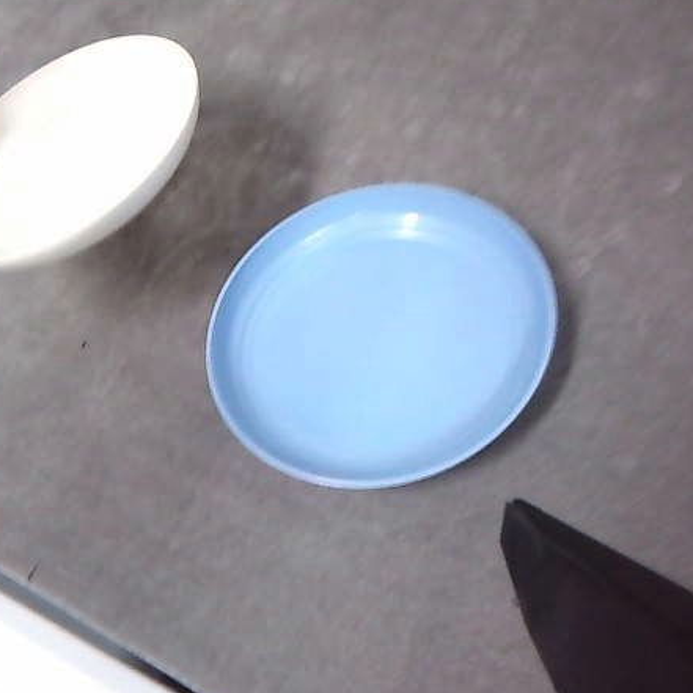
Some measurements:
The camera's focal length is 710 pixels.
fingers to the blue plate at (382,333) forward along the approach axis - 12 inches.
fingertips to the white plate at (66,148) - 5 inches left / 1 inch up / 15 inches forward.
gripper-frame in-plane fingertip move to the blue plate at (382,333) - The alignment correction needed for the blue plate at (382,333) in gripper coordinates is 3 inches right and 3 inches down.
